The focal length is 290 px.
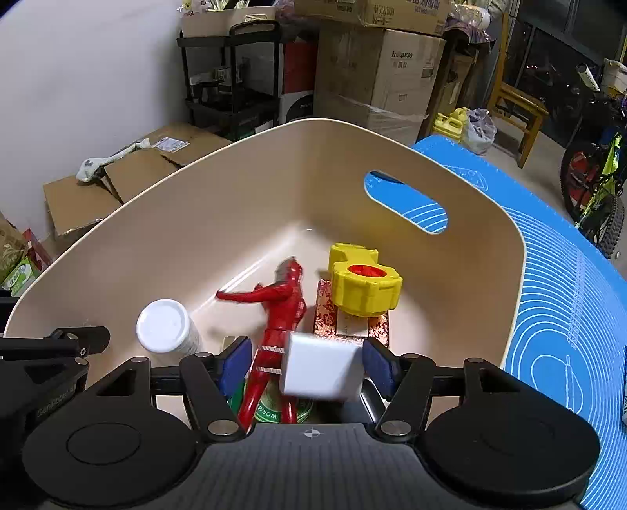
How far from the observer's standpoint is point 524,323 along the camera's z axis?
25.8 centimetres

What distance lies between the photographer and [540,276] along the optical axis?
301 millimetres

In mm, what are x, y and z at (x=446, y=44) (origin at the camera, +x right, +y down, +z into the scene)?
(511, -882, 761)

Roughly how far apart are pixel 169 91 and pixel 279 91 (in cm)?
42.8

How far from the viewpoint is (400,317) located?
257mm

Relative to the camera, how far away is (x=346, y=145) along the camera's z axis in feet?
0.762

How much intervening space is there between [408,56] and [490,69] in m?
1.109

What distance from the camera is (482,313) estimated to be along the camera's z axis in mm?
170

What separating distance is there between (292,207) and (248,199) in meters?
0.062

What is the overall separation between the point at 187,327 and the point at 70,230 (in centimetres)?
63.2

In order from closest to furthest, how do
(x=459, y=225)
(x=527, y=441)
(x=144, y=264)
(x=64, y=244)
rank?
(x=527, y=441) < (x=144, y=264) < (x=459, y=225) < (x=64, y=244)

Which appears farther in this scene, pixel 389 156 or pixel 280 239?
pixel 280 239

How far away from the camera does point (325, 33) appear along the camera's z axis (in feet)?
2.209

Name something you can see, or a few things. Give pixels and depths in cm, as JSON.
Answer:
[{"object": "white jar", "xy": [167, 328], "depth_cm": 16.6}, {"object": "yellow toy", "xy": [363, 285], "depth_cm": 17.7}, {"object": "white charger", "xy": [319, 371], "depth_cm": 15.0}, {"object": "green tin", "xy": [274, 408], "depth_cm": 17.7}, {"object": "bin", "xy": [243, 220], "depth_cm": 24.1}, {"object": "patterned box", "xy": [327, 314], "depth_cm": 21.0}]

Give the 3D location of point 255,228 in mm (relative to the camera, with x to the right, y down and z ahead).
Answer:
(-51, -44, 261)

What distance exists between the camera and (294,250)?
29.1 cm

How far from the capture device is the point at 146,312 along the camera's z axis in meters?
0.170

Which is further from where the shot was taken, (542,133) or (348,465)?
(542,133)
